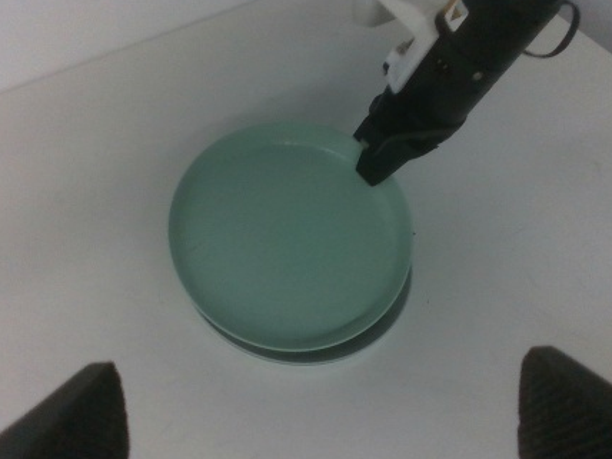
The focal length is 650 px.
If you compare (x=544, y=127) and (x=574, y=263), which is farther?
(x=544, y=127)

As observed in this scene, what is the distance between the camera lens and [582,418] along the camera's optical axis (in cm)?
9.4

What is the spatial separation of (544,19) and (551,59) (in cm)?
41.3

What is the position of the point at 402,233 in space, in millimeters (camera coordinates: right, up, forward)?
(83, -4, 557)

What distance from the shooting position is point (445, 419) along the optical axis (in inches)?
18.81

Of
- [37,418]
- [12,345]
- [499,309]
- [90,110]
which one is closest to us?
[37,418]

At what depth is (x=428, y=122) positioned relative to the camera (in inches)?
17.54

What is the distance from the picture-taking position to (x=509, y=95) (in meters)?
0.707

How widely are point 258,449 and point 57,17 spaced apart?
447 millimetres

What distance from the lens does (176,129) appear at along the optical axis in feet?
2.127

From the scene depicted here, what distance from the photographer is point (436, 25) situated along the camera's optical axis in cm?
41.2

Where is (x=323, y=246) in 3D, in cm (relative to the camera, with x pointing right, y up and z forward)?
(1.5, -1.5, 55.5)

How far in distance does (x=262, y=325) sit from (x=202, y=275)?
67 mm

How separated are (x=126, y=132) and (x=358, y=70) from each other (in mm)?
261

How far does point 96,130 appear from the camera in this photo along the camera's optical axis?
0.638 m

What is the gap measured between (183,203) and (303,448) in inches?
8.93

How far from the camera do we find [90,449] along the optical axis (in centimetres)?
10.1

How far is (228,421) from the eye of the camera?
18.42 inches

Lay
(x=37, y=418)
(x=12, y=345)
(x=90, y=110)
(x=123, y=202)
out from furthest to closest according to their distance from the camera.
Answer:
1. (x=90, y=110)
2. (x=123, y=202)
3. (x=12, y=345)
4. (x=37, y=418)

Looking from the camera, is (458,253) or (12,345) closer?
(12,345)

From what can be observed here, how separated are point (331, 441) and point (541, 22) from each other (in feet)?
1.010

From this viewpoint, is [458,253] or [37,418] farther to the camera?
[458,253]

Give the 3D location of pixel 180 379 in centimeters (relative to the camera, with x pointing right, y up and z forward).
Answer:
(-9.4, -11.3, 48.5)
